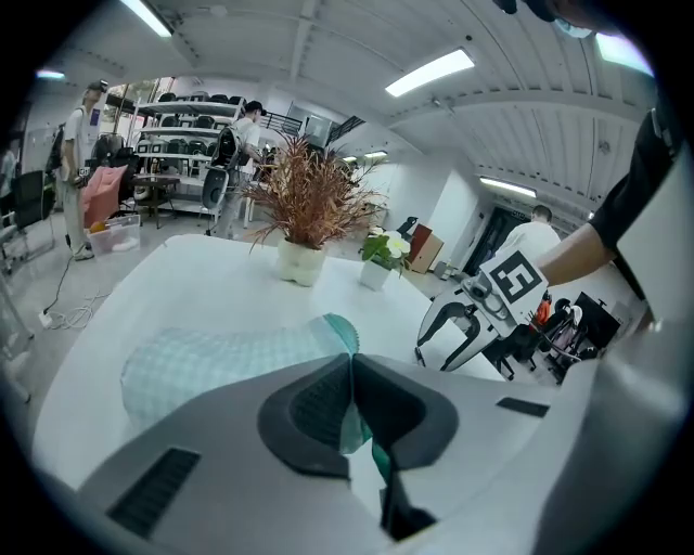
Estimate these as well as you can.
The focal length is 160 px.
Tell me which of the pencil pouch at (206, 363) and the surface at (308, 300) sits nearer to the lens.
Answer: the pencil pouch at (206, 363)
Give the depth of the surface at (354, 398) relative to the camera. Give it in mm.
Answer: roughly 95 millimetres
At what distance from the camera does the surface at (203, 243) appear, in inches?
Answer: roughly 12.0 inches
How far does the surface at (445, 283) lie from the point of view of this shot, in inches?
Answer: roughly 140.6 inches
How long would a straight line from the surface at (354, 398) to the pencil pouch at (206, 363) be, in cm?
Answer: roughly 16.5 centimetres
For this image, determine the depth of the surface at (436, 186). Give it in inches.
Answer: roughly 112.6 inches
